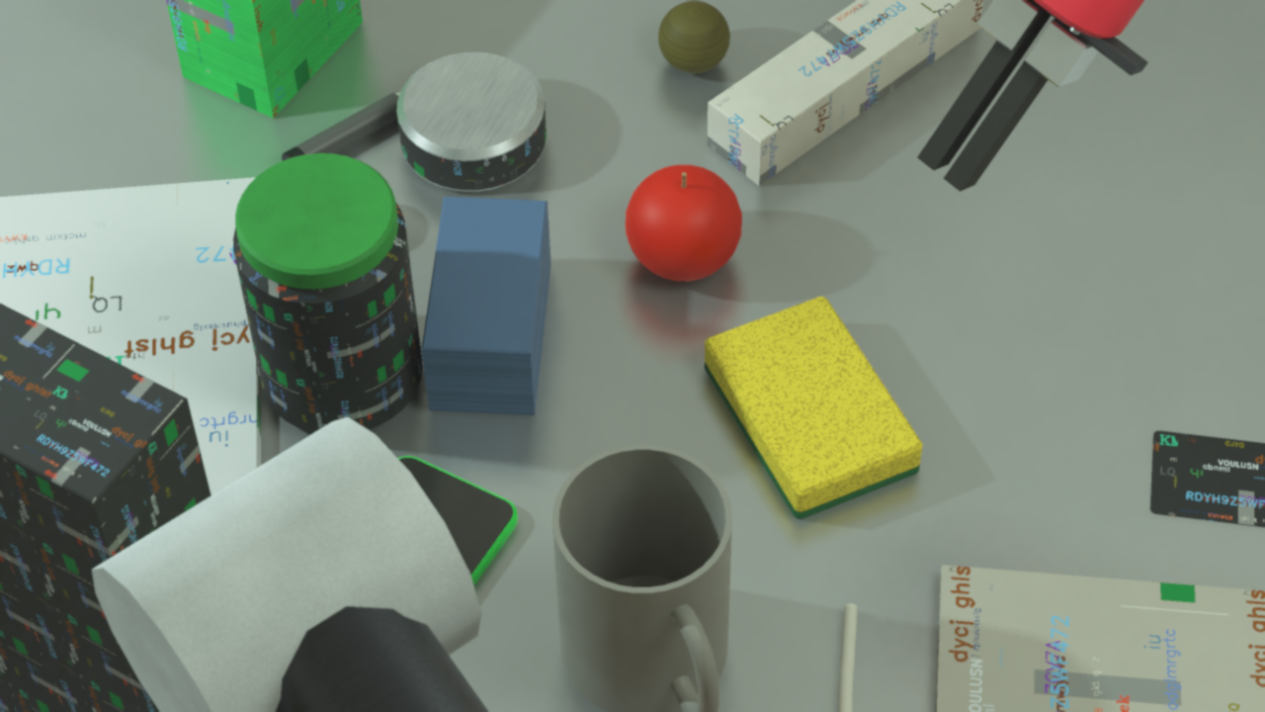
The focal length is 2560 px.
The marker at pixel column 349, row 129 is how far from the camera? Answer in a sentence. Looking through the camera, the marker at pixel column 349, row 129 is about 1.48 meters away.
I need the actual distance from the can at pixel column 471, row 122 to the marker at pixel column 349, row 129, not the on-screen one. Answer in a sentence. The segment joining the can at pixel column 471, row 122 and the marker at pixel column 349, row 129 has a length of 0.08 meters.
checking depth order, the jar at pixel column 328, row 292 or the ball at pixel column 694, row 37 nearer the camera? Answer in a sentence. Of the jar at pixel column 328, row 292 and the ball at pixel column 694, row 37, the shallower in depth is the jar.
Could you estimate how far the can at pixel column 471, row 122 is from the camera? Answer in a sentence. Measured from the camera, the can at pixel column 471, row 122 is 1.46 meters away.
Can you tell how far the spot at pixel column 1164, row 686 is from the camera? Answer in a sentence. The camera sees the spot at pixel column 1164, row 686 at a depth of 1.25 meters.
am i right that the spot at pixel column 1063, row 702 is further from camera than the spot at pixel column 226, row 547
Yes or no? Yes.
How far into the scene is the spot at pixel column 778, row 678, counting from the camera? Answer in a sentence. Looking through the camera, the spot at pixel column 778, row 678 is about 1.27 meters away.
